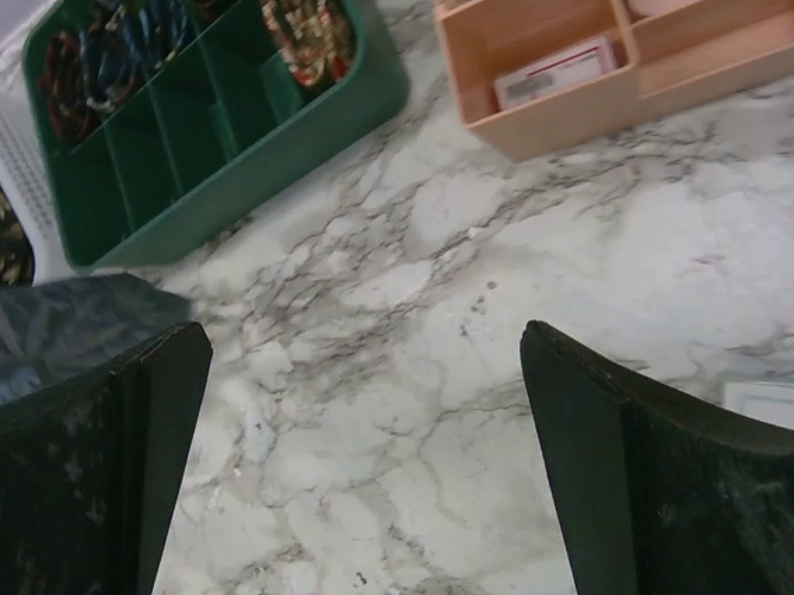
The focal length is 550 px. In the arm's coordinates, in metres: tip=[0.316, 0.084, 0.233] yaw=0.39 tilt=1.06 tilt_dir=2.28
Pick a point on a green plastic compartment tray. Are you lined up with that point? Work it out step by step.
Green plastic compartment tray: at (174, 160)
Where the gripper would land if lowered vertically: (550, 325)
Error right in the picture ≈ -0.252 m
Error up in the picture ≈ 0.125 m
Picture right, in the arm's axes = (cos(yaw), sin(yaw)) = (cos(0.39), sin(0.39)) = (0.925, 0.380)
Picture up, in the arm's axes = (-sin(yaw), cos(yaw)) = (-0.380, 0.925)
Move = error right × picture right + error up × picture up = -0.252 × (0.925, 0.380) + 0.125 × (-0.380, 0.925) = (-0.281, 0.020) m
Goal = tip + move = (0.316, 0.084) + (-0.281, 0.020) = (0.035, 0.104) m
Length of the move = √((-0.281)² + 0.020²) = 0.282 m
Lined up (within 0.02 m)? 0.282 ≥ 0.02, so no
